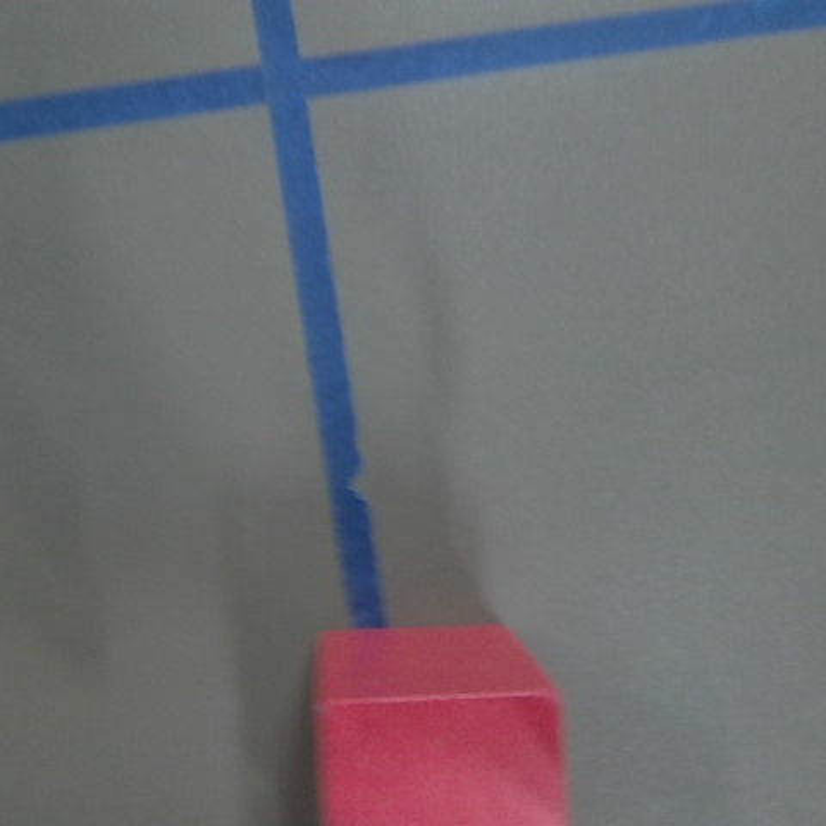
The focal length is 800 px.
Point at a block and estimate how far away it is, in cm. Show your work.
Location: (437, 732)
Opposite edges: (315, 725), (560, 725)
Size in pixels = 560 - 315 = 245 px
Actual size ≈ 4.9 cm
Depth = focal length · actual size / size in pixels = 800 · 4.9 / 245 = 16.0 cm
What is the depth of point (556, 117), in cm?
20.6
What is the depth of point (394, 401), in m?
0.21
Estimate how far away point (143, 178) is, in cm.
20.4
